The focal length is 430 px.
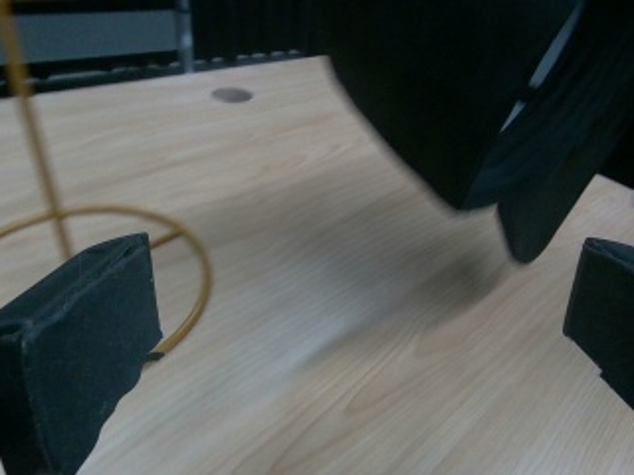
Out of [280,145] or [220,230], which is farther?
[280,145]

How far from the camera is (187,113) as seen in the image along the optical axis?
480 millimetres

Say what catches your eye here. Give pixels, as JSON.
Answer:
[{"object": "cap", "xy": [456, 90]}]

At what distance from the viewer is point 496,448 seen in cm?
21.4

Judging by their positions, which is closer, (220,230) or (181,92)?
(220,230)

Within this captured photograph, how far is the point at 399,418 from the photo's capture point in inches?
8.70

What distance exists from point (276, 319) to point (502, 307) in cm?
15.5

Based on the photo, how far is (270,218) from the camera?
34.4 cm

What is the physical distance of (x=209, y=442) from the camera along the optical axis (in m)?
0.201

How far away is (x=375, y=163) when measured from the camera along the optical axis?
439mm

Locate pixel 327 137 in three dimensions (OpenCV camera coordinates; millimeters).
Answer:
(12, -110, 473)

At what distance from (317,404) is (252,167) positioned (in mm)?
247

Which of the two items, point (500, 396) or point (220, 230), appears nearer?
point (500, 396)

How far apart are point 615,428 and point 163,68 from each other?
2.323 meters

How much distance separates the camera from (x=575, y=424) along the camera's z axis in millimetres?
229

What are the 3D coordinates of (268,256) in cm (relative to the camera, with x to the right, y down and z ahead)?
(-3.5, 1.3, 30.9)

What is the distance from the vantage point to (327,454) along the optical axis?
203mm
